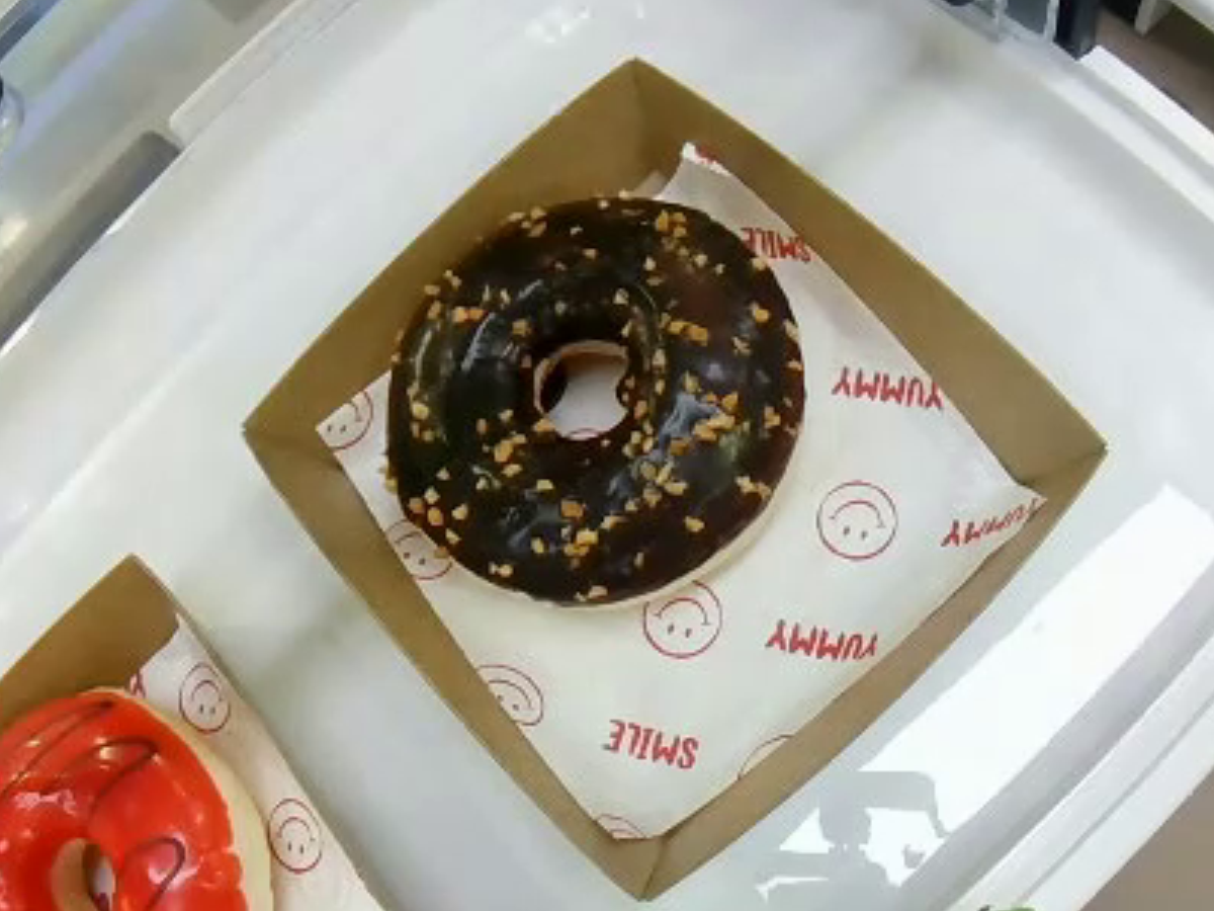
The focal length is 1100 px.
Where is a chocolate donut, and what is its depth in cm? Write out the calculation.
Location: (556, 517)
Opposite edges: (389, 400), (802, 400)
Span in the image = 802 - 389 = 413 px
True span ≈ 9.2 cm
Depth = focal length × true span / span in the image = 1100 × 9.2 / 413 = 24.5 cm
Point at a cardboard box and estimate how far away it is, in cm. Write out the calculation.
Location: (626, 129)
Opposite edges: (429, 230), (895, 696)
Span in the image = √((895 - 429)² + (696 - 230)²) = 659 px
True span ≈ 15.0 cm
Depth = focal length × true span / span in the image = 1100 × 15.0 / 659 = 25.0 cm
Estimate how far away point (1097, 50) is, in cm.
22.1
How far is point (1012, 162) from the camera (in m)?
0.241
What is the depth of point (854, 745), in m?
0.234
